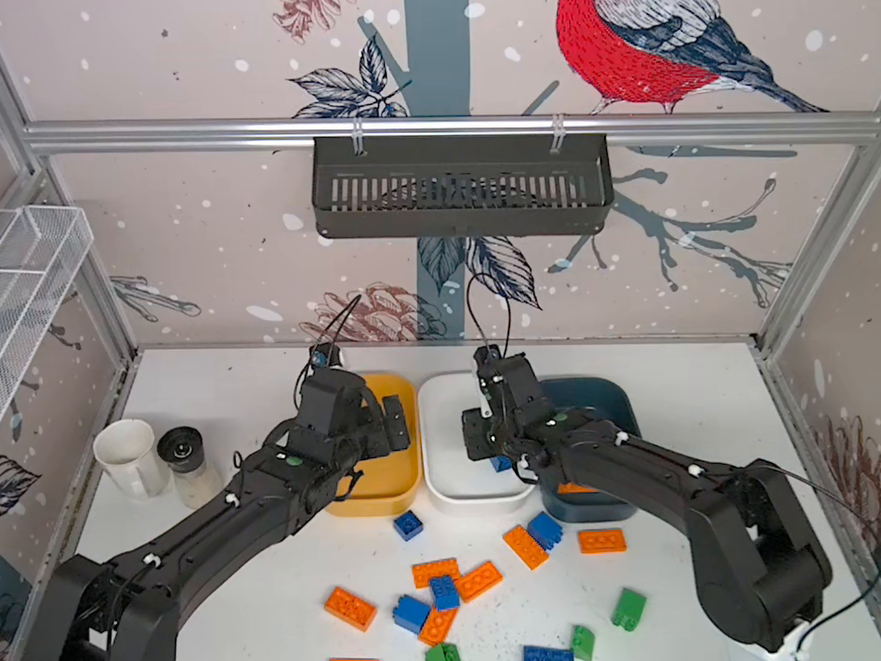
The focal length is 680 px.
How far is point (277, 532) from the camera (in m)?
0.605
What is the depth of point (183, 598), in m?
0.485
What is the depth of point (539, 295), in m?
1.215
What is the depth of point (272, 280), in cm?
118.0
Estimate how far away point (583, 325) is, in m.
1.249
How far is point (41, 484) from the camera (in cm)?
100.9
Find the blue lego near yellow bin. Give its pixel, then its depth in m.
(408, 523), 0.979 m
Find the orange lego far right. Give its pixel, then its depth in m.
(589, 541), 0.972 m
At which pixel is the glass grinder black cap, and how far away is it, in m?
(182, 445), 0.951 m
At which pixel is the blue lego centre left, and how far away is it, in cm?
(409, 613), 88.6 cm
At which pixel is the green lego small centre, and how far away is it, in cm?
(583, 639), 86.0 cm
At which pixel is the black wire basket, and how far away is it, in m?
(351, 198), 0.952 m
